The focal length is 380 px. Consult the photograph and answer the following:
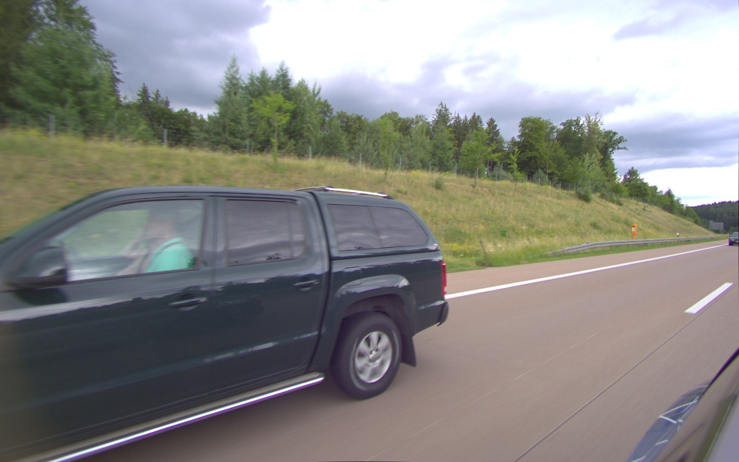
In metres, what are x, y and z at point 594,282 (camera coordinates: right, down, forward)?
(6.39, 1.48, 10.60)

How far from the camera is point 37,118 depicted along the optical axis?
23510 millimetres

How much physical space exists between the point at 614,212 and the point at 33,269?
65466mm

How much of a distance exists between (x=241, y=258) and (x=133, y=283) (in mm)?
621

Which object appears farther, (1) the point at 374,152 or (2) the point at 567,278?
(1) the point at 374,152

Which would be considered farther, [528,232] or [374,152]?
[374,152]

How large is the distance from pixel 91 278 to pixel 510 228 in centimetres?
2782

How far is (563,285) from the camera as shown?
10018 millimetres

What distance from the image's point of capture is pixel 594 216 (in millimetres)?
46168

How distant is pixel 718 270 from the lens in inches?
539

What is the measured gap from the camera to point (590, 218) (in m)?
43.9

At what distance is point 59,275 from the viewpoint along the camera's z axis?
2180mm

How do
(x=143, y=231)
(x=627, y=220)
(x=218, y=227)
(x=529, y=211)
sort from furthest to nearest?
(x=627, y=220), (x=529, y=211), (x=143, y=231), (x=218, y=227)

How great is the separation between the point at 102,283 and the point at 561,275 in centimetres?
1286

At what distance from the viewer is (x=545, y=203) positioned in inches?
1661

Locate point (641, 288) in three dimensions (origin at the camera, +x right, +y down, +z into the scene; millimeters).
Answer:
(6923, 1479, 9558)

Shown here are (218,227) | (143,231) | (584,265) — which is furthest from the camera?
(584,265)

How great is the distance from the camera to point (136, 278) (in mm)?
2261

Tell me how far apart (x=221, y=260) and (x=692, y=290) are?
11.2m

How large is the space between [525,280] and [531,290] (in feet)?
6.31

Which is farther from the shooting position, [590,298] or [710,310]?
[590,298]

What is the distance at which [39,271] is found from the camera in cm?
234

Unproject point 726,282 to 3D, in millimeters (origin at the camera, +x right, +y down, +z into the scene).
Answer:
(10089, 1497, 10657)
